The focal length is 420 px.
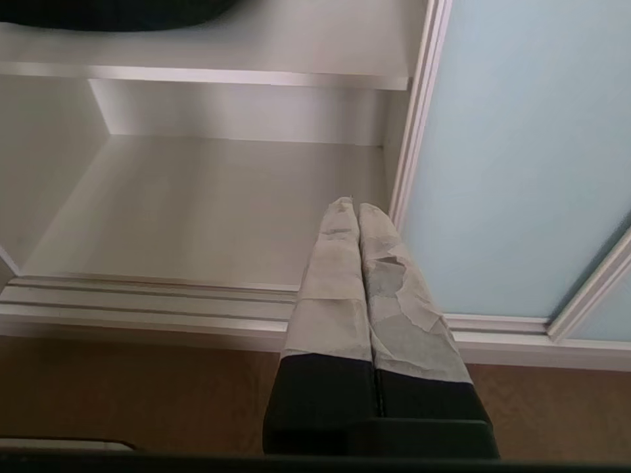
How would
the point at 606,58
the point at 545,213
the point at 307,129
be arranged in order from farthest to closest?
the point at 307,129 > the point at 545,213 > the point at 606,58

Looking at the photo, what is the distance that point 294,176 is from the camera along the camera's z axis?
1.052 meters

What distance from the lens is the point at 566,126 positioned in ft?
1.556

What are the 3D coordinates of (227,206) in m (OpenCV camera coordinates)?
(-0.202, -0.069, 0.988)

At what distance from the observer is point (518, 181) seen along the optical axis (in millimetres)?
535

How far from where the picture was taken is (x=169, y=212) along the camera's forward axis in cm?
97.6

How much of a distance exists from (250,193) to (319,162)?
19.6cm

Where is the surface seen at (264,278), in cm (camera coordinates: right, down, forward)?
(-10.3, 8.3, 86.5)

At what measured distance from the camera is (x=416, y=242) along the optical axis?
642 millimetres

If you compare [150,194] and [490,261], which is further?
[150,194]

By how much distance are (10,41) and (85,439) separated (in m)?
0.618

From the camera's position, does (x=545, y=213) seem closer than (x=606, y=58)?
No

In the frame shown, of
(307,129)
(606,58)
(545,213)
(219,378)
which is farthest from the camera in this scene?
(307,129)

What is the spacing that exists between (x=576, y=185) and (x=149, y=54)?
22.23 inches

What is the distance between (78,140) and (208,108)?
1.048ft

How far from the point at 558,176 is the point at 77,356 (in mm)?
876

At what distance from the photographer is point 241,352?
33.13 inches

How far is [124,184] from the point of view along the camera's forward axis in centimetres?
103.5

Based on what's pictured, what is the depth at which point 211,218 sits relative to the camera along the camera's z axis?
0.964 m

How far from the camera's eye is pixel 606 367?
84.7 cm

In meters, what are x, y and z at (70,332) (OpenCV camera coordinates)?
(-0.481, 0.189, 0.840)

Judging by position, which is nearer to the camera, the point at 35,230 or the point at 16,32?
the point at 16,32

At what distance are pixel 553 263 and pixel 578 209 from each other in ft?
0.400
